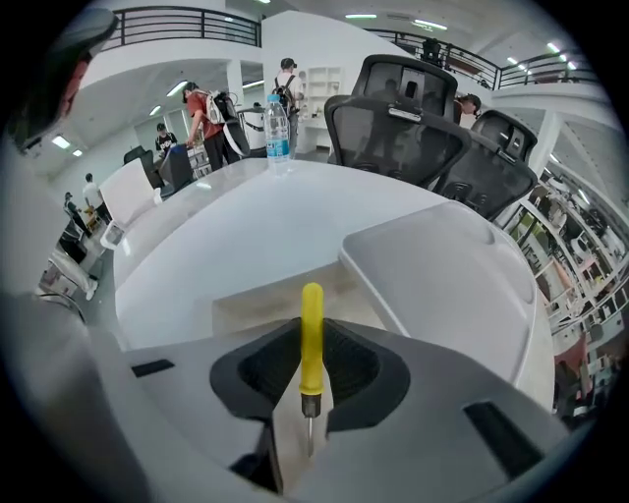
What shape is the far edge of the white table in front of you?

Curved

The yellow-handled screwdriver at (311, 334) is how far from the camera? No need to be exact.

10cm or so.

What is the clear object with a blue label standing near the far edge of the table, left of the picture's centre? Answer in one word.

Bottle

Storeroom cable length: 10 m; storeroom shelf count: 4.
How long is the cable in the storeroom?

10 m

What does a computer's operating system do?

It manages the computer's hardware and lets other programs run on it.

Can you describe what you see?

My gripper is at a white table in a bright, open room, with a yellow-handled tool between its fingers, mesh-backed chairs beyond the table and several people in the background.

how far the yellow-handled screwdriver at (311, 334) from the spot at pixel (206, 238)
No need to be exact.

Approximately 25cm.

